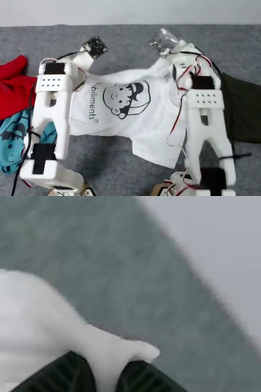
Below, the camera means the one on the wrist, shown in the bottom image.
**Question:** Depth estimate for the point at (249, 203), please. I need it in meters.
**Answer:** 0.355m

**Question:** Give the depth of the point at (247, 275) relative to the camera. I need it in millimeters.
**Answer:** 411mm

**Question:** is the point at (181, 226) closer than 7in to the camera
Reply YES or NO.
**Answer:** NO

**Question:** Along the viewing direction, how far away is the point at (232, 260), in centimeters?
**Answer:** 40.6cm

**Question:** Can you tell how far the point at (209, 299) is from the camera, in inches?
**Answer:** 17.1in

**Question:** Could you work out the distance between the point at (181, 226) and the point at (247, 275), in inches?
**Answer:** 3.3in

